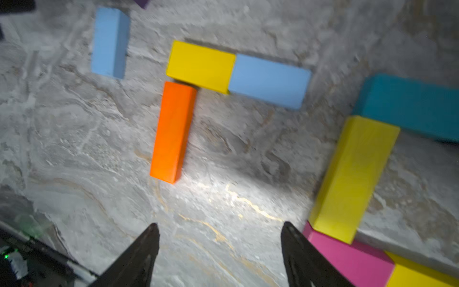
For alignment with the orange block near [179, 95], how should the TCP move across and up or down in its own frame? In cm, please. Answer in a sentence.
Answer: To line the gripper up with the orange block near [179, 95] in its own frame, it should move 4.2 cm to the left and 5.7 cm up.
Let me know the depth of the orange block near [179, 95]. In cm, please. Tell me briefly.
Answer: Looks like 14.9 cm.
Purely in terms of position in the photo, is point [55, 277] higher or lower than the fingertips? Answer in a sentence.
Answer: In the photo, point [55, 277] appears lower than the fingertips.
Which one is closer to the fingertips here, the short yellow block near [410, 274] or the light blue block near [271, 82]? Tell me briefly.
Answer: the light blue block
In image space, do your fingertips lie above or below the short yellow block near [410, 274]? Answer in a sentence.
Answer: The fingertips appear above the short yellow block near [410, 274] in the 2D image.
